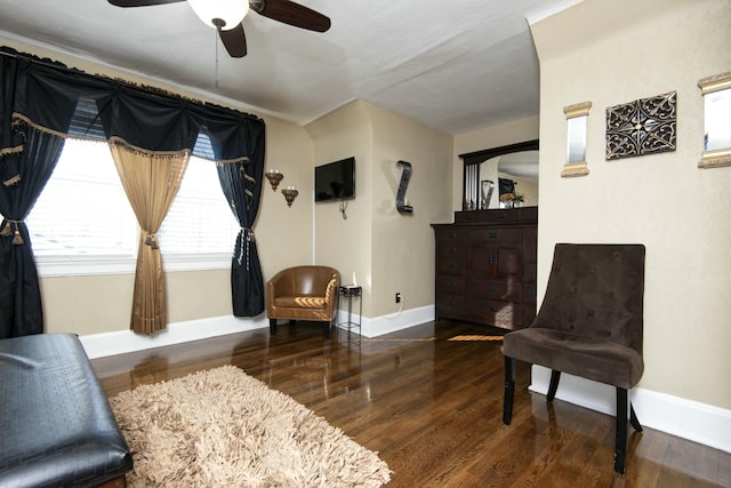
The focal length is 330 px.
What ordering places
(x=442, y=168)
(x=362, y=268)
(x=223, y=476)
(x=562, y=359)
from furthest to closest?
(x=442, y=168) > (x=362, y=268) > (x=562, y=359) > (x=223, y=476)

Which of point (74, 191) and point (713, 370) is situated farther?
point (74, 191)

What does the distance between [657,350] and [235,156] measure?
3963 millimetres

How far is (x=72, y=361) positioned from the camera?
157 cm

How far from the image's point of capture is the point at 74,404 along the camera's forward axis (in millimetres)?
1195

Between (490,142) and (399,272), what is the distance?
2.14 metres

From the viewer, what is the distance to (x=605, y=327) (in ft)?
6.27

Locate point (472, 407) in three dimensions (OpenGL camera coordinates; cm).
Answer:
(71, -108, -217)

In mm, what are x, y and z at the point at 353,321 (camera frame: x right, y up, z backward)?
(-145, -939, -3965)

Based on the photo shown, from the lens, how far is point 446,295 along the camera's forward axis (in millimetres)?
4363

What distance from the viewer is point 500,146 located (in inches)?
167

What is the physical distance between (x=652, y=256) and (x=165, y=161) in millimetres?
3987

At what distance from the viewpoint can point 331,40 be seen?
2.57 m

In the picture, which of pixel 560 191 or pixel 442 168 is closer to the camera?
pixel 560 191

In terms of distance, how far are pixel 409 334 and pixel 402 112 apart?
2.64 m

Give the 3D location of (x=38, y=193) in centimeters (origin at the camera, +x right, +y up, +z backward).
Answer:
(-264, 40, -264)

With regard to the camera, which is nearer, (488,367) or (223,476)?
(223,476)

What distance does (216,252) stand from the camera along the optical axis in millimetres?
3705

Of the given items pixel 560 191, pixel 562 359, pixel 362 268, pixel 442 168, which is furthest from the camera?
pixel 442 168

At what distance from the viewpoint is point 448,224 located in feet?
14.1

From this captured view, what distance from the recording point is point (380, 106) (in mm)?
3785

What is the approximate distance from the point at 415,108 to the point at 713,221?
9.28 ft

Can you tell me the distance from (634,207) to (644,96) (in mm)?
669
